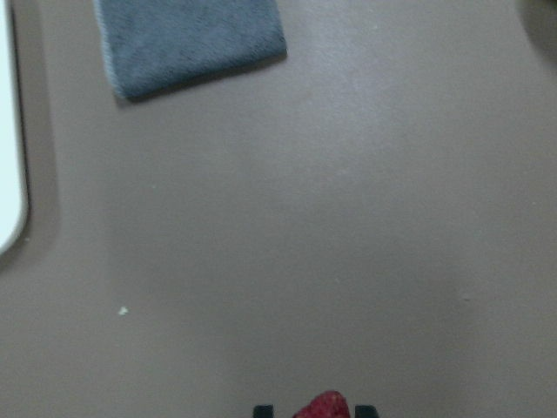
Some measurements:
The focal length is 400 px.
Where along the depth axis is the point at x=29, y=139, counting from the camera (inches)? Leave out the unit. 12.6
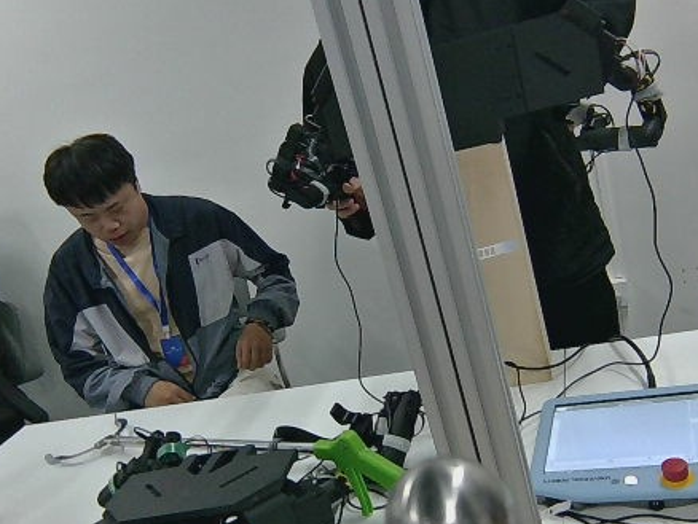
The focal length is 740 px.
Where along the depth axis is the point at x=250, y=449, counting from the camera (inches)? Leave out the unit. 38.9
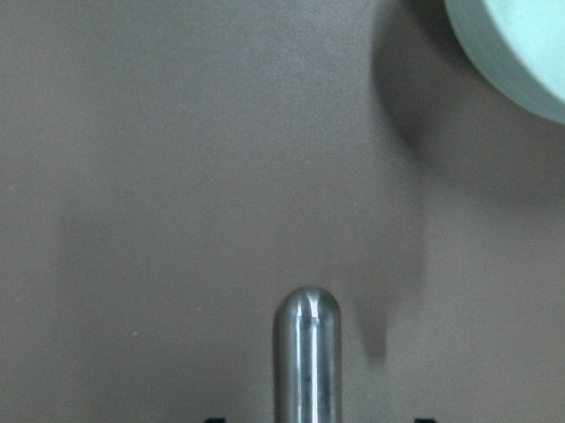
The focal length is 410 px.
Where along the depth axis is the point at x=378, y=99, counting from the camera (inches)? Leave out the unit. 6.8
